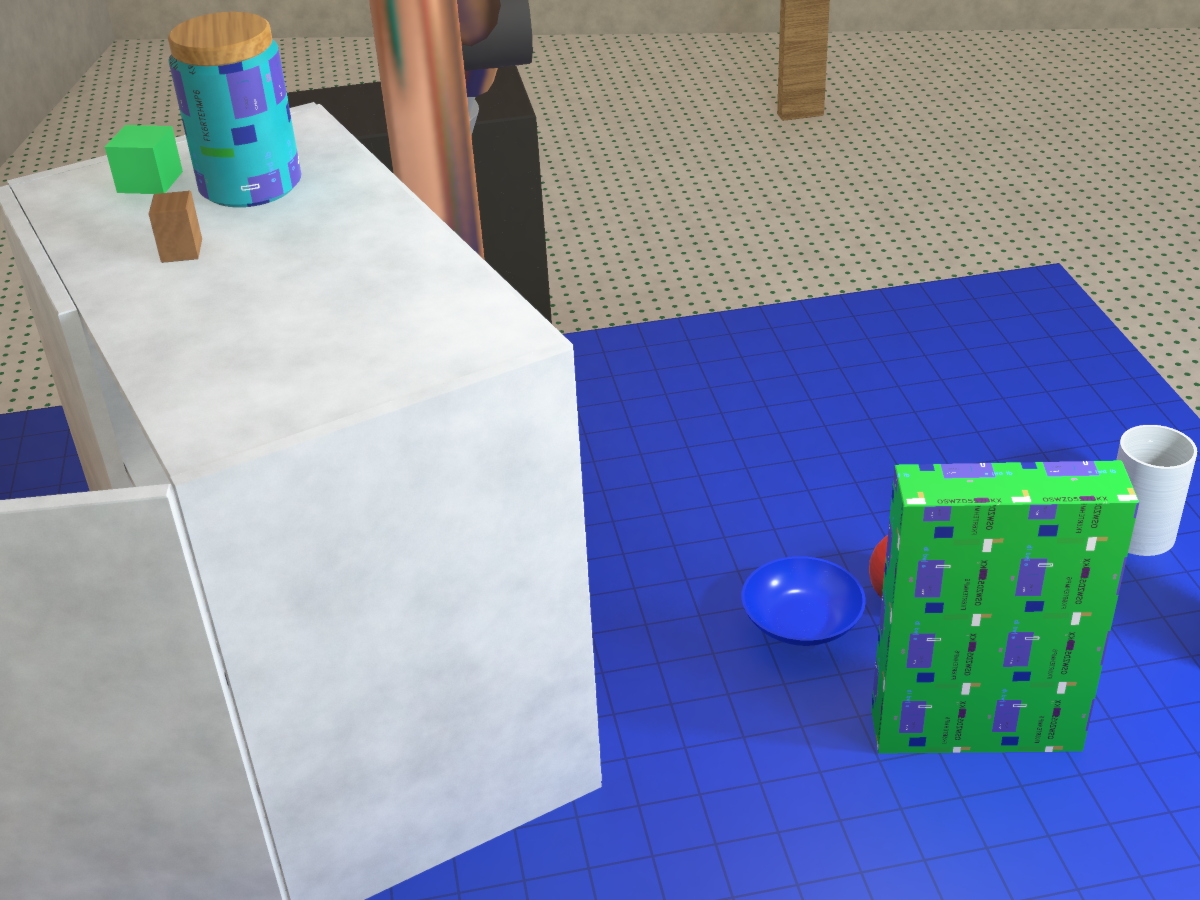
- How far is the jar located at column 234, row 108 from me, looking through this camera (cm)?
- 116cm
- Estimate depth: the surface at column 90, row 130. In cm, please.
- 437cm
- From where this photo was taken, how far away is the mug located at column 1157, row 483 (cm)?
- 145cm
- Work out how far the box located at column 998, row 604 is from the camera's viewpoint. In cm, please.
- 120cm
- camera to the block located at column 175, row 226 distance pls
In cm, please.
- 113cm
- Which one is deeper in the image, the surface at column 609, row 700 or the surface at column 408, row 665?
- the surface at column 609, row 700
- Between the surface at column 912, row 702 and the surface at column 166, row 837, which is nearer the lens?
- the surface at column 166, row 837
